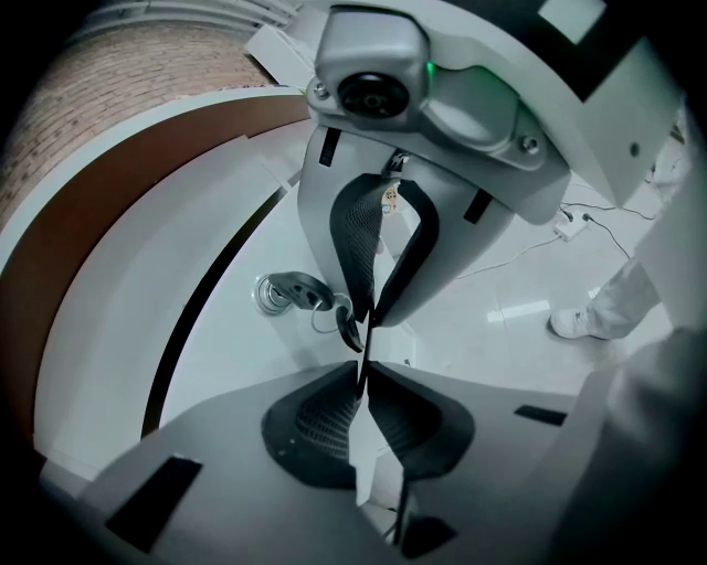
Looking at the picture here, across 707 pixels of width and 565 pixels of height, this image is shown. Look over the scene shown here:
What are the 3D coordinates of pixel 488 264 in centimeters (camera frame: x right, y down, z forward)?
(58.5, -8.4, 62.4)

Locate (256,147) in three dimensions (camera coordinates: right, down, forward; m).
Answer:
(-0.123, -0.168, 0.154)

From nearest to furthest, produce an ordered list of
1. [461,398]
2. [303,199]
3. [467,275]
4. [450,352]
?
1. [461,398]
2. [303,199]
3. [450,352]
4. [467,275]

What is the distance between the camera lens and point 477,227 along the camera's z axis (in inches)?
3.11

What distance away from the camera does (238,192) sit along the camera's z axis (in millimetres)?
129

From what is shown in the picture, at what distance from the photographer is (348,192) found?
95 mm

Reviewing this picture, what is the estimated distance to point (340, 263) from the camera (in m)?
0.12

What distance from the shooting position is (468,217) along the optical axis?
7.9 centimetres

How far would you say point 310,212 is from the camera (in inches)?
4.09

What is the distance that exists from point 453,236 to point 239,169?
0.669 ft

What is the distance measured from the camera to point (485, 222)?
0.248 feet

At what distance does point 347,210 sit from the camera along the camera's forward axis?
0.333 feet

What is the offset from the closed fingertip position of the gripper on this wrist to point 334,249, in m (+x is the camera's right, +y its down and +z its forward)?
(-0.023, -0.076, 0.002)

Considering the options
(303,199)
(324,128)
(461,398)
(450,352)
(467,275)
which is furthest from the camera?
(467,275)

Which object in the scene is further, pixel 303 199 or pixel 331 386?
pixel 303 199

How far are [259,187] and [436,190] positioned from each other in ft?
0.57

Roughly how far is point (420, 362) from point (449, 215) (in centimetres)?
57.0

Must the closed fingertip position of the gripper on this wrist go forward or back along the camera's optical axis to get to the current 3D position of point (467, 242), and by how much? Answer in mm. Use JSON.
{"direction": "back", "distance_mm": 25}

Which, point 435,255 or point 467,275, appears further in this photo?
point 467,275

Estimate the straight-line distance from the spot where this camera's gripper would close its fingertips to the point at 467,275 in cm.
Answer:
73.2

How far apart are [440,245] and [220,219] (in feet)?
0.55

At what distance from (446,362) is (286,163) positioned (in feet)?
2.26

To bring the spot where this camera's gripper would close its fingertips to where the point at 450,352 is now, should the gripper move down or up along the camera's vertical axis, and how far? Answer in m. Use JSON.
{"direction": "down", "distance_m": 0.195}

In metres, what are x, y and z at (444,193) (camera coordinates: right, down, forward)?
(0.048, -0.048, 0.078)

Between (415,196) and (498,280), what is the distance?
0.74m

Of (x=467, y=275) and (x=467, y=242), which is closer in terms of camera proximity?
(x=467, y=242)

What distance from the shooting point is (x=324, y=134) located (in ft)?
0.25
